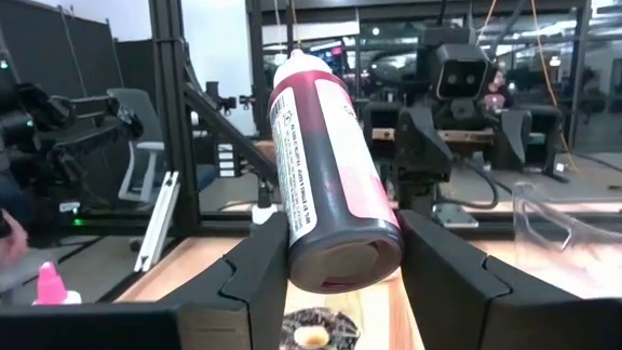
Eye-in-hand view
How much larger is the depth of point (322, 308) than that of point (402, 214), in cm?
21
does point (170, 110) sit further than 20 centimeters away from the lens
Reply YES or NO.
YES
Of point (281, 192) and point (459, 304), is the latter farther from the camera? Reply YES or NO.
NO
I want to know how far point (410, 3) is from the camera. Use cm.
395
